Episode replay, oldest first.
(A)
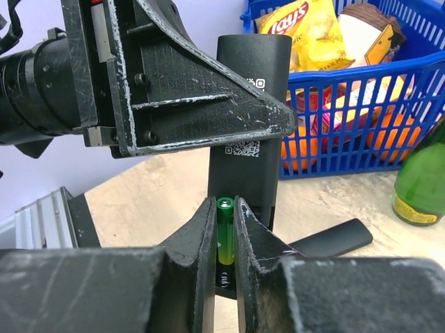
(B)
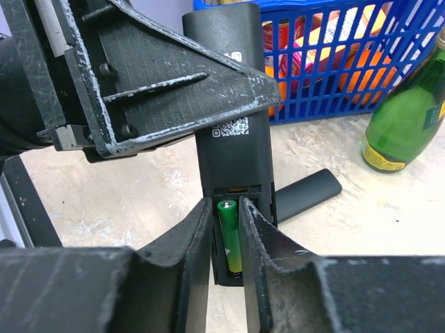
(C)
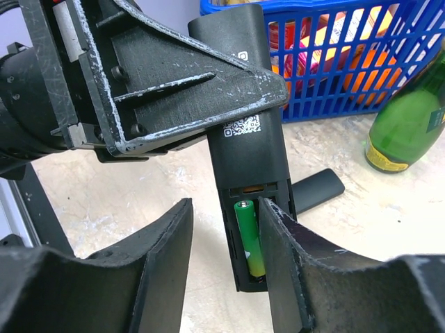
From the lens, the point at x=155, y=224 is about 4.1 inches away.
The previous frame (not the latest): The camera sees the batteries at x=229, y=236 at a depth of 5.6 inches.
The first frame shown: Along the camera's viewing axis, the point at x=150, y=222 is 18.1 inches out.
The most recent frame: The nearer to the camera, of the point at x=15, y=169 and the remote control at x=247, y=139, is the remote control at x=247, y=139.
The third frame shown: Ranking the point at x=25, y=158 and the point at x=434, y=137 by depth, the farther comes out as the point at x=434, y=137.
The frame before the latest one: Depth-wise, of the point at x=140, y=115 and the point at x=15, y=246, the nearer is the point at x=140, y=115.
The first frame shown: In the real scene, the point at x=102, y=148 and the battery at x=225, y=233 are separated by 19.6 inches, point to point.
